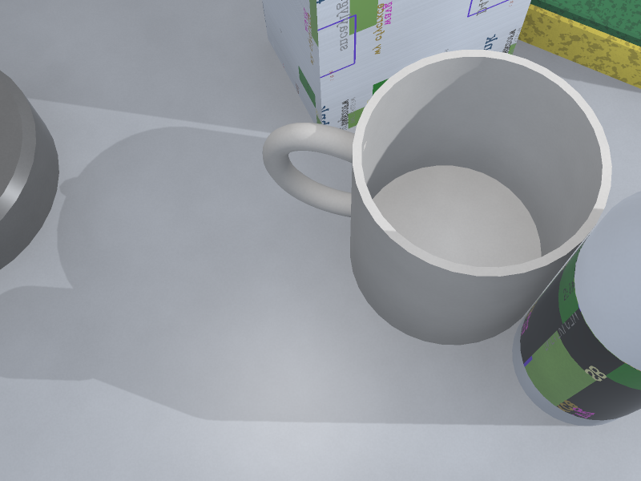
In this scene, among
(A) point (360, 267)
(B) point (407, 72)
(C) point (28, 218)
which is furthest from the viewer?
(C) point (28, 218)

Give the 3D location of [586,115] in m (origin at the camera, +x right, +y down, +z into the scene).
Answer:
(0.088, -0.042, 0.244)

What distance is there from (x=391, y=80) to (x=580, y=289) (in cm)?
9.4

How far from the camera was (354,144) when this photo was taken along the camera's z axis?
0.794 ft

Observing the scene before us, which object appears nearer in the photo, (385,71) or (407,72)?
(407,72)

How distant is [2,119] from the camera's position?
306 millimetres

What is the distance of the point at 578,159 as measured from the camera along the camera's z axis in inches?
10.18

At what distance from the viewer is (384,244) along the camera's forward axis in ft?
0.783

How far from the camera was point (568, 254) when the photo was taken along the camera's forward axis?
230 mm

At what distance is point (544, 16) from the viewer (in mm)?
333

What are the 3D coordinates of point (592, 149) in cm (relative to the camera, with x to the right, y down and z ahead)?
(9.1, -3.0, 24.5)

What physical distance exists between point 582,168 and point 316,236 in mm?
115

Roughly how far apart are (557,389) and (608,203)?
10.2cm

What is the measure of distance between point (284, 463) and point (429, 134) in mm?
143

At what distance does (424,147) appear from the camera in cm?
31.0

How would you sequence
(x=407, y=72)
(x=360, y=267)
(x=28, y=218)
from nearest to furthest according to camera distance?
(x=407, y=72)
(x=360, y=267)
(x=28, y=218)

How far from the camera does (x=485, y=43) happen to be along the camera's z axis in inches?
12.90

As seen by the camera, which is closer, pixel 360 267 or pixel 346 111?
pixel 360 267

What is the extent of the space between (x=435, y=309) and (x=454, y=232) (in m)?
0.062

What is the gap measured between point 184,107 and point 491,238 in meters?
0.154

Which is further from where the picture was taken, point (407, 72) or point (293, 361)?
point (293, 361)

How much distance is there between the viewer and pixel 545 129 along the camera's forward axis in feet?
0.889

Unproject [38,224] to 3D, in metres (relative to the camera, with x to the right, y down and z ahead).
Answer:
(-0.122, -0.007, 0.317)
